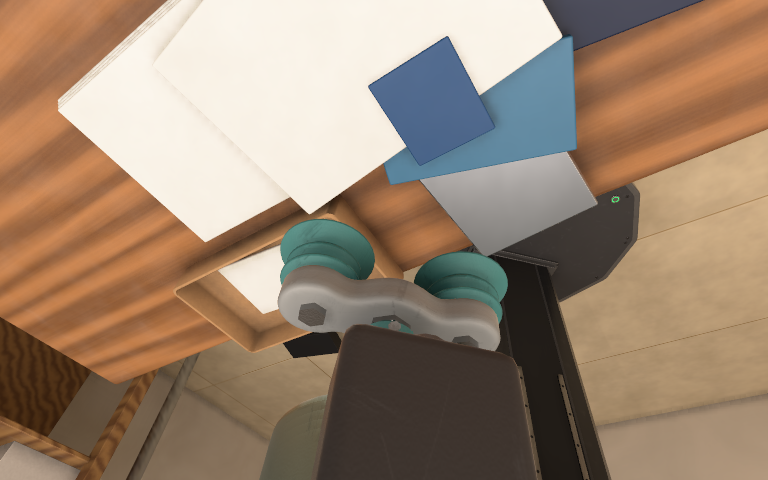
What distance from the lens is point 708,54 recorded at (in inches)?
13.43

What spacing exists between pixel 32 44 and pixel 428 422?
1.581 feet

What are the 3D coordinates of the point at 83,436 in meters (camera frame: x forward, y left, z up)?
(1.800, 1.232, -0.806)

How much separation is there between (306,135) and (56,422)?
1822 millimetres

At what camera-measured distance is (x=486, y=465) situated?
0.06 metres

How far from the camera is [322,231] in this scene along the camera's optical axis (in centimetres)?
14.2

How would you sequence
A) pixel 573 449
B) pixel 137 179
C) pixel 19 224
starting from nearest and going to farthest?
1. pixel 137 179
2. pixel 19 224
3. pixel 573 449

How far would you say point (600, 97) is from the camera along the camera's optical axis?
1.212ft

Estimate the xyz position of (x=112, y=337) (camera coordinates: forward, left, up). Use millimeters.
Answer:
(657, 406, -146)

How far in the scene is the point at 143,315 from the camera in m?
0.62

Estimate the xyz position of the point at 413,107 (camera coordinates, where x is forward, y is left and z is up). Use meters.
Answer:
(0.344, -0.023, 0.104)

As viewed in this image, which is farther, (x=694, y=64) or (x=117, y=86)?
(x=117, y=86)

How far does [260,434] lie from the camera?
256.2 cm

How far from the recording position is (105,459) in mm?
1210

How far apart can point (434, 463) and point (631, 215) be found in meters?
1.18

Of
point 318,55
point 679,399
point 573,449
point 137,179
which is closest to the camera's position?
point 318,55

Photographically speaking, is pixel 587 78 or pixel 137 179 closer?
pixel 587 78

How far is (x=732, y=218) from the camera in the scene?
1.35 metres

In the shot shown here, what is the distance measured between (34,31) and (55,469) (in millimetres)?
1288

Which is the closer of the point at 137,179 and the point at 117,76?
the point at 117,76

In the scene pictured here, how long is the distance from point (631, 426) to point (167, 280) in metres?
2.30

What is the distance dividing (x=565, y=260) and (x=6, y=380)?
187.4 centimetres

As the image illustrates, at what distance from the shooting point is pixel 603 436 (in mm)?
2153
